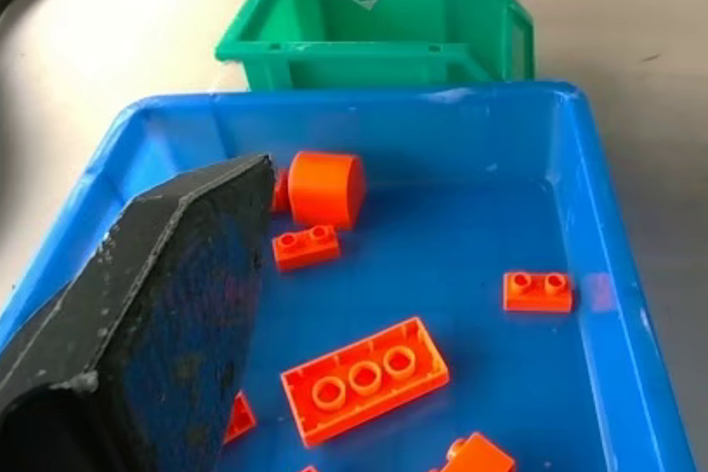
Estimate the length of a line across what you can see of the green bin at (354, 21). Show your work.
True span: about 18.2 cm
Opposite edges: (230, 25), (529, 17)
Apparent span = sqrt((529 - 230)^2 + (25 - 17)^2) = 299 px
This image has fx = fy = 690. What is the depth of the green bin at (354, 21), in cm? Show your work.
Distance = focal length * true span / apparent span = 690 * 18.2 / 299 = 42.0 cm
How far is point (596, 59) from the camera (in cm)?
46.4
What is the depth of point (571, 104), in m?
0.33
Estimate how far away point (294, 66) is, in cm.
35.1
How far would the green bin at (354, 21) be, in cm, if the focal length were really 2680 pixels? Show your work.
Distance = focal length * true span / apparent span = 2680 * 18.2 / 299 = 163.1 cm
